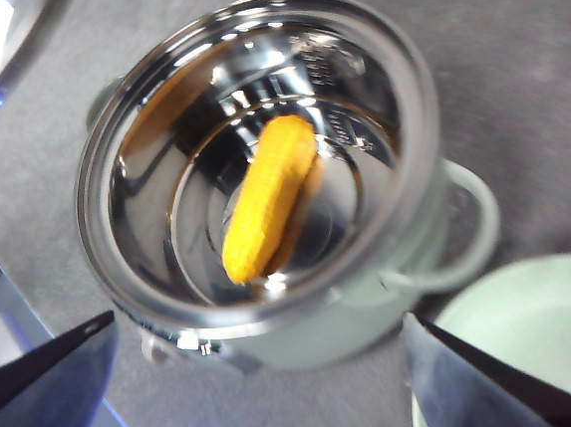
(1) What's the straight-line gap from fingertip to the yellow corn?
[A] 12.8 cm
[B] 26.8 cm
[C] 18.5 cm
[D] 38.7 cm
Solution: C
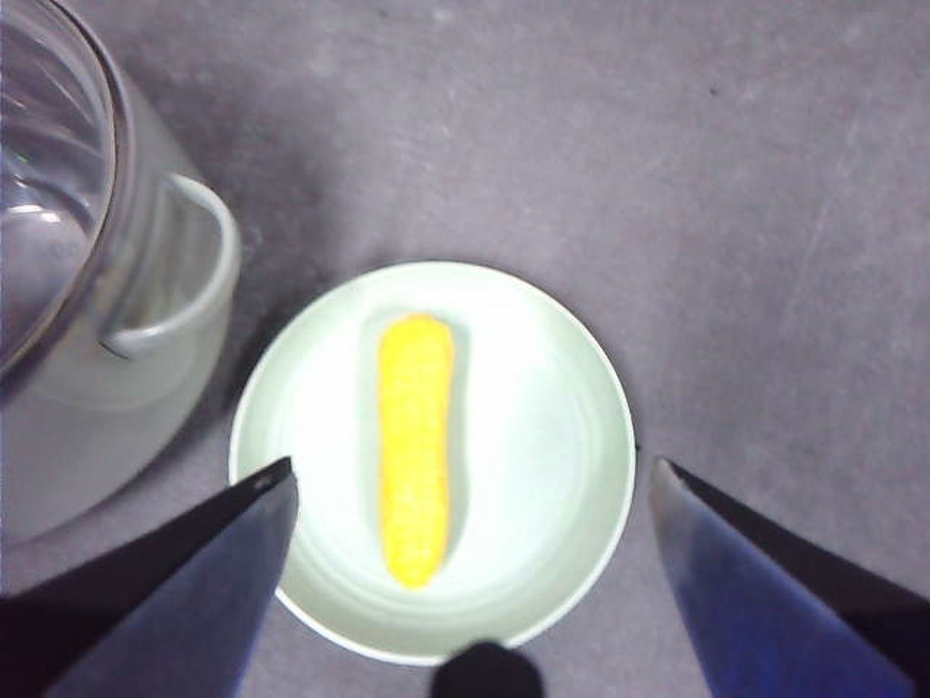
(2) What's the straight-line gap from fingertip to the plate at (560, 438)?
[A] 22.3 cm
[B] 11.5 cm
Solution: A
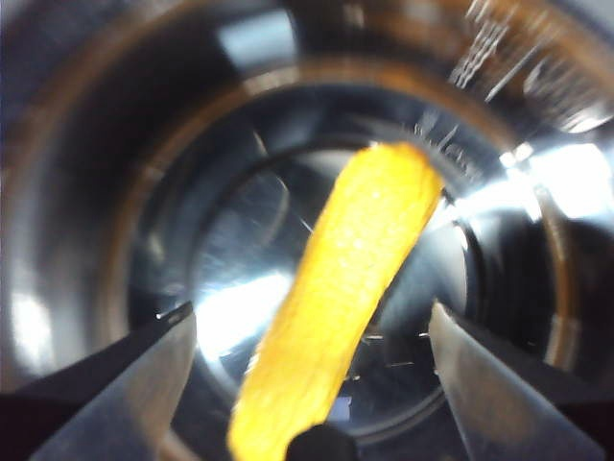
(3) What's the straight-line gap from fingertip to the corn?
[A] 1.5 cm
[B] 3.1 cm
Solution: A
